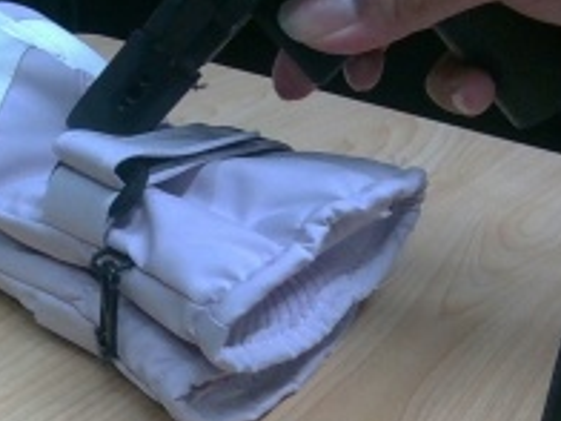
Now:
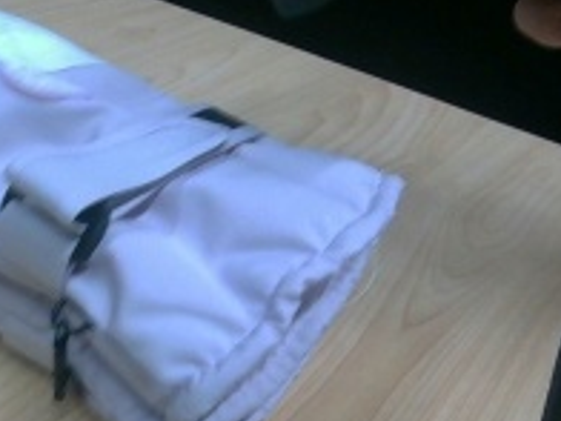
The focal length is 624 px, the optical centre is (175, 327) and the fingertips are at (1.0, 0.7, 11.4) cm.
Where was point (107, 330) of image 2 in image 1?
[143, 266]
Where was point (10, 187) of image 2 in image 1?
[59, 157]
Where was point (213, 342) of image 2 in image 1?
[243, 259]
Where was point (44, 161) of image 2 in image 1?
[89, 136]
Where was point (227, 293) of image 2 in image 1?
[259, 234]
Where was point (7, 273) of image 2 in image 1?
[47, 242]
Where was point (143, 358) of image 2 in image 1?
[175, 277]
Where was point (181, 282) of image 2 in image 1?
[215, 223]
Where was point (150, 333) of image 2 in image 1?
[182, 255]
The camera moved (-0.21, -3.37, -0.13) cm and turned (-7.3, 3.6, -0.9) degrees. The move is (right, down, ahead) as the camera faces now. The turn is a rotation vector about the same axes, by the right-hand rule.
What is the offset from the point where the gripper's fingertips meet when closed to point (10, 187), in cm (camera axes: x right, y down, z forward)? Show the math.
In image 1: (59, 157)
Lens distortion: small
Without the rotation = (59, 157) rotated by (7.3, -3.6, 0.9) degrees = (15, 63)
Disparity in y = 63 − 187 = -124 px
Pixels from centre = 63 − 327 = -264 px
Depth = (focal length × move down − pixels from centre × move ahead) / disparity = (624 × (-3.37) − (-264) × (-0.13)) / (-124) = (-2102.88 − 34.32) / (-124) = -2137.2 / (-124) = 17.2 cm
Right of the camera = (x − centre x) × depth / focal length = (10 − 175) × 17.2 / 624 = -4.5 cm
Down from the camera = (y − centre y) × depth / focal length = (187 − 327) × 17.2 / 624 = -3.9 cm
Offset = (right, down, depth) − fingertips = (-4.5, -3.9, 17.2) − (1.0, 0.7, 11.4) = (-5.5, -4.6, 5.8) cm
Is that point where the fingertips would close? no
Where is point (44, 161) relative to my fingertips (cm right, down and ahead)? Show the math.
In image 1: (89, 136)
Lens distortion: small
Without the rotation = (89, 136) rotated by (7.3, -3.6, 0.9) degrees = (47, 41)
Disparity in y = 41 − 161 = -120 px
Pixels from centre = 41 − 327 = -286 px
Depth = (focal length × move down − pixels from centre × move ahead) / disparity = (624 × (-3.37) − (-286) × (-0.13)) / (-120) = (-2102.88 − 37.18) / (-120) = -2140.06 / (-120) = 17.8 cm
Right of the camera = (x − centre x) × depth / focal length = (44 − 175) × 17.8 / 624 = -3.7 cm
Down from the camera = (y − centre y) × depth / focal length = (161 − 327) × 17.8 / 624 = -4.7 cm
Offset = (right, down, depth) − fingertips = (-3.7, -4.7, 17.8) − (1.0, 0.7, 11.4) = (-4.7, -5.4, 6.4) cm
Is that point where the fingertips would close? no
